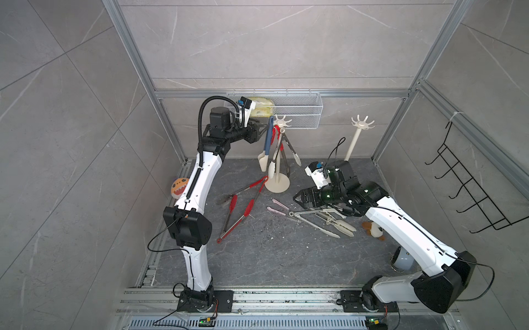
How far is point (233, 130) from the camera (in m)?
0.67
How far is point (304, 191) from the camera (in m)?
0.65
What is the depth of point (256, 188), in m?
1.09
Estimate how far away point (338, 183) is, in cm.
57.8
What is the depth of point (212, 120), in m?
0.60
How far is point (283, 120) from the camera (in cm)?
81.0
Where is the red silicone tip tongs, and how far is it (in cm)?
(249, 208), 94.7 cm
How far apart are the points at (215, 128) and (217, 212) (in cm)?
51.5
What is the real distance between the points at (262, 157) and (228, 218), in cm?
34.1
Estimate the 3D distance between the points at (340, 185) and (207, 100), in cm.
46.5
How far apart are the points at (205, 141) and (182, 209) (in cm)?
21.4
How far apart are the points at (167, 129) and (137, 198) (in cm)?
40.8
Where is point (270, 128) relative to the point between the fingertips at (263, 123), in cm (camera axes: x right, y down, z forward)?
2.8, 1.3, 2.1
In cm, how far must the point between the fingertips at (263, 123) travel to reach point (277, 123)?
5.8
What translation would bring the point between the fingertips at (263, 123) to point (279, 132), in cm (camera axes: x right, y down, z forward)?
6.2, 3.2, 0.8
